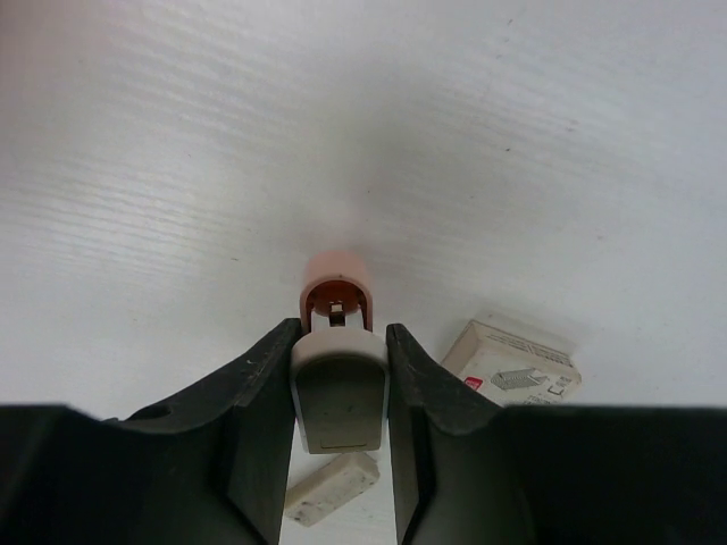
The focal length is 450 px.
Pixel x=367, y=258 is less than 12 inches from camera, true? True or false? True
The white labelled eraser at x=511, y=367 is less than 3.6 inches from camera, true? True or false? False
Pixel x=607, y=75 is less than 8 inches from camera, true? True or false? True
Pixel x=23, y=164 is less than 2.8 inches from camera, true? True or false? False
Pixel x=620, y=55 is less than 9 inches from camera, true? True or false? True
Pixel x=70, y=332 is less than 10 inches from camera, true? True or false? True
